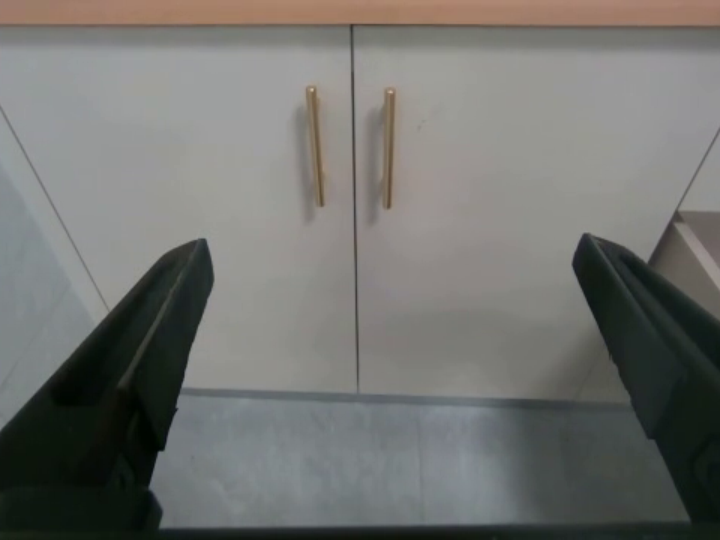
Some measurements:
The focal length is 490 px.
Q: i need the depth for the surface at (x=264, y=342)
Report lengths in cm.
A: 76.1 cm
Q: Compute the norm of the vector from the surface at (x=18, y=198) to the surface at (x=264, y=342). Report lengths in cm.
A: 37.3 cm
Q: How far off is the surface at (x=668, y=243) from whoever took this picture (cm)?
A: 60.4 cm
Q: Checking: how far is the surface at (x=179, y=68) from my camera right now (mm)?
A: 470 mm
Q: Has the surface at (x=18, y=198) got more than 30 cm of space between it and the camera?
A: yes
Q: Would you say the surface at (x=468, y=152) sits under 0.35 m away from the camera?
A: no
